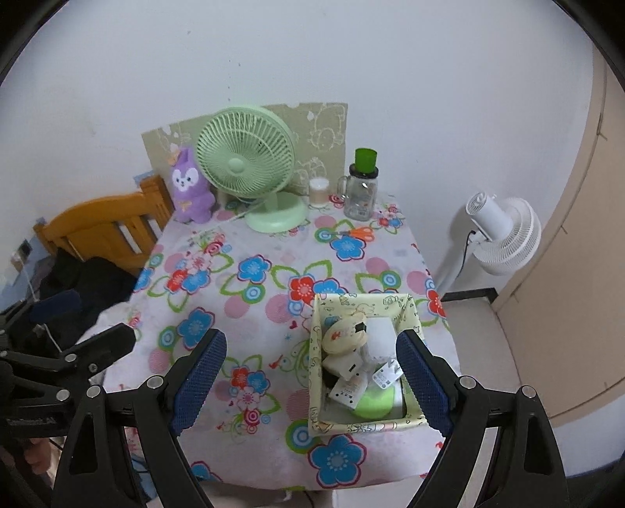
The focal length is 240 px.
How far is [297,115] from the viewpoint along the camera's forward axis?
20.97 inches

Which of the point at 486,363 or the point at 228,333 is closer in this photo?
the point at 228,333

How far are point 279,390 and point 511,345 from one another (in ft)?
4.68

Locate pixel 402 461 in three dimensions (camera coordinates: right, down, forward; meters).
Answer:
(0.140, 0.295, 0.256)

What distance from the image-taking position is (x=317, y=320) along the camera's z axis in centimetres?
32.9

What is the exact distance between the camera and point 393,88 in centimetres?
46.6

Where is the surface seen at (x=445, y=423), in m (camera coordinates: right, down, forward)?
(0.046, 0.054, 0.060)

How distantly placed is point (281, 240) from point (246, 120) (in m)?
0.30

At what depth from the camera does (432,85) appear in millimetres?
441

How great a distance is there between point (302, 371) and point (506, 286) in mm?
1352

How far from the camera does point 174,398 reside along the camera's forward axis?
0.06 metres

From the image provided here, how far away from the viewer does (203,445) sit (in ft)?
0.91

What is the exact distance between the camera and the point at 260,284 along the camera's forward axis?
0.49 m

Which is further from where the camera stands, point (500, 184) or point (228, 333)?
point (500, 184)

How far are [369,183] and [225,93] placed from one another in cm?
43.7

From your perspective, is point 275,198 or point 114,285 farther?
point 114,285

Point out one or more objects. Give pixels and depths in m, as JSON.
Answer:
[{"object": "round cream case", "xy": [344, 335], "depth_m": 0.346}, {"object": "small white jar", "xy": [318, 192], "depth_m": 0.622}, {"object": "green desk fan", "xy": [246, 164], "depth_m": 0.413}, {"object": "purple plush rabbit", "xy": [190, 188], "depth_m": 0.567}, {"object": "white floor fan", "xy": [504, 235], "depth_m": 0.572}, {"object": "flowered table", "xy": [250, 274], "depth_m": 0.511}]

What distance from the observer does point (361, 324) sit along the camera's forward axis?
34.2 centimetres
